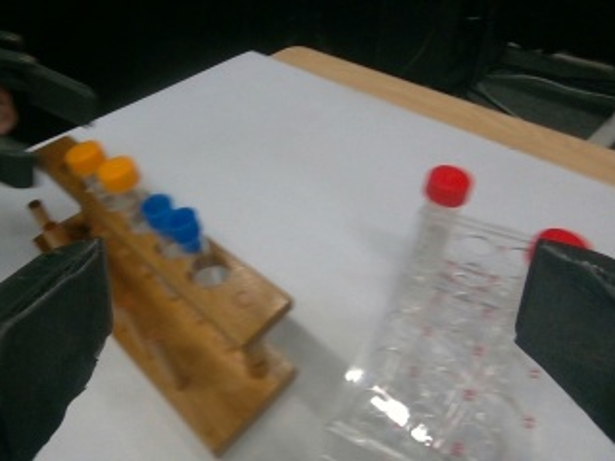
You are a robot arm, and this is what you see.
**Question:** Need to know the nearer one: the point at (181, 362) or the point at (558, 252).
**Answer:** the point at (558, 252)

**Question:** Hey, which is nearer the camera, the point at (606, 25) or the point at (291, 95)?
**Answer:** the point at (291, 95)

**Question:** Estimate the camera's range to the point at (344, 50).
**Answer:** around 1620 mm

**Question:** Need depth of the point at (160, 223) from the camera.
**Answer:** around 199 mm

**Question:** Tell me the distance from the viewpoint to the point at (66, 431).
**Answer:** around 239 mm

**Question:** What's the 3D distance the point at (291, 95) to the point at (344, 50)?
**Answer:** around 1213 mm

